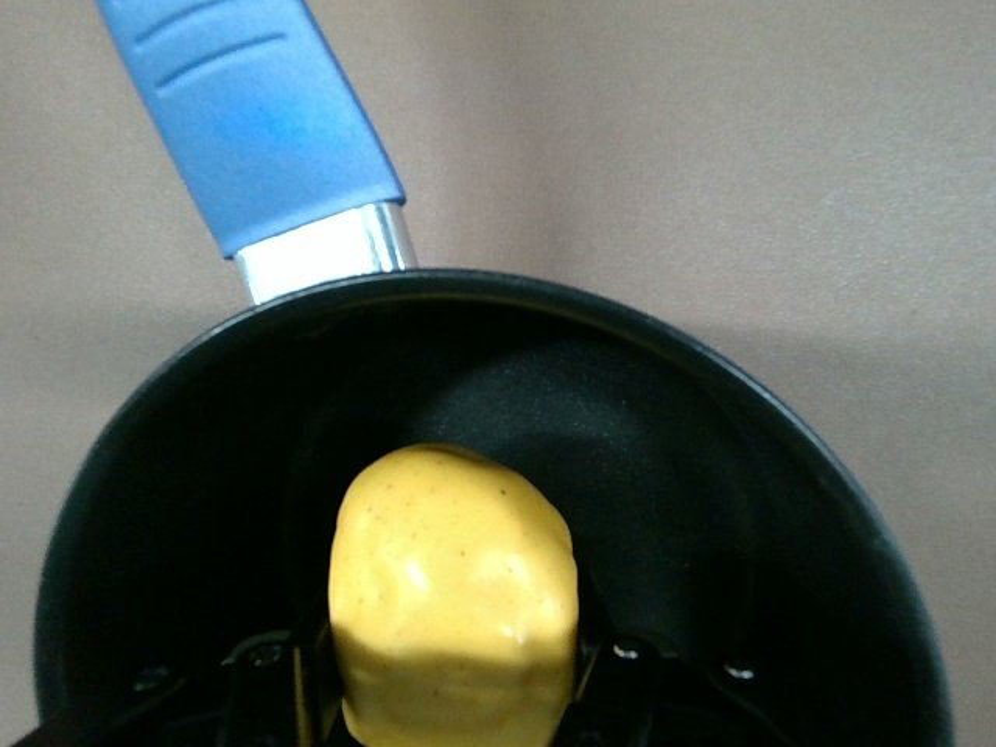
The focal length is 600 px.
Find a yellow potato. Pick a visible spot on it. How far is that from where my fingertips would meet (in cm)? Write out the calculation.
Where the fingertips would meet: pixel (462, 595), depth ≈ 16.4 cm
Yellow potato: pixel (455, 575), depth ≈ 12.0 cm
Ahead = object depth - fingertip depth = 12.0 - 16.4 = -4.4 cm
Right of the fingertips ≈ 0.1 cm
Down from the fingertips ≈ -2.0 cm
Straight-line distance = sqrt(ahead^2 + right^2 + down^2) = sqrt((-4.4)^2 + 0.1^2 + (-2.0)^2) = 4.8 cm
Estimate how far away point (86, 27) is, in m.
0.20
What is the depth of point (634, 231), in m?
0.17
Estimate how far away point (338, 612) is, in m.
0.12
